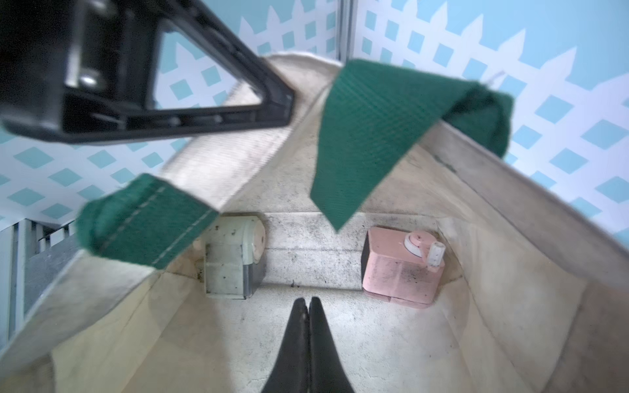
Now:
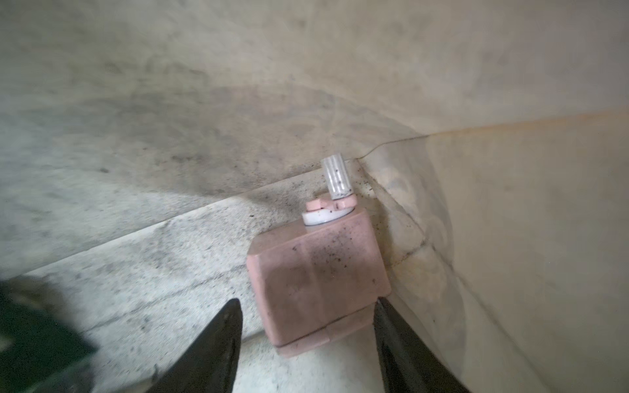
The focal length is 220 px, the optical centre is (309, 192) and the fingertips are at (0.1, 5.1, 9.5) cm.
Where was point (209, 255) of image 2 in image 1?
[335, 237]
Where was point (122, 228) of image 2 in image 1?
[310, 208]
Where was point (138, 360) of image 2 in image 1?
[286, 273]
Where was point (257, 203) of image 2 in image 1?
[368, 220]
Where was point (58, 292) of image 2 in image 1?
[269, 226]
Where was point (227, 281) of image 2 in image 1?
[338, 254]
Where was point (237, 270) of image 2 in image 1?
[345, 251]
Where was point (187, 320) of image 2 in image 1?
[312, 266]
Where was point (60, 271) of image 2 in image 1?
[275, 217]
